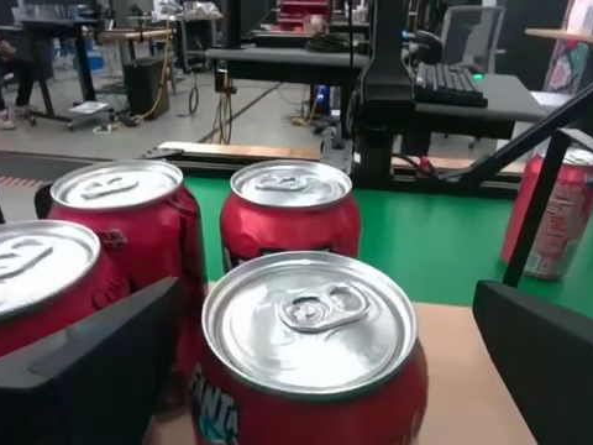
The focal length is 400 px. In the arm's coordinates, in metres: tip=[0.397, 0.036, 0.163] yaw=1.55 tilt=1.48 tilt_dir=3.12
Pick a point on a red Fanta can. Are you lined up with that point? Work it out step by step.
Red Fanta can: pixel (309, 340)
Spot straight below the gripper: (330, 296)
Error right in the image ≈ -0.007 m
Error up in the image ≈ -0.018 m
Image right, in the arm's axes = (cos(yaw), sin(yaw)) = (cos(1.55), sin(1.55)) = (0.021, 1.000)
Image up, in the arm's axes = (-sin(yaw), cos(yaw)) = (-1.000, 0.021)
Move = error right × image right + error up × image up = -0.007 × (0.021, 1.000) + (-0.018) × (-1.000, 0.021) = (0.018, -0.007) m
Goal = tip + move = (0.397, 0.036) + (0.018, -0.007) = (0.415, 0.029) m
Distance to move = √(0.018² + (-0.007)²) = 0.019 m
Lined up (within 0.02 m)? 0.019 < 0.02, so yes
